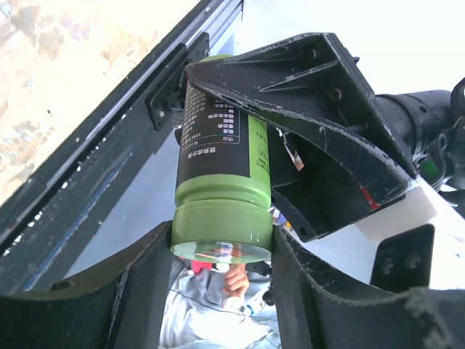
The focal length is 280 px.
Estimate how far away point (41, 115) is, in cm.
25.2
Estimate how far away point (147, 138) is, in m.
0.442
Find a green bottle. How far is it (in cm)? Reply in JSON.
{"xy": [221, 221], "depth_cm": 12.0}
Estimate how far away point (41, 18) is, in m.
0.221
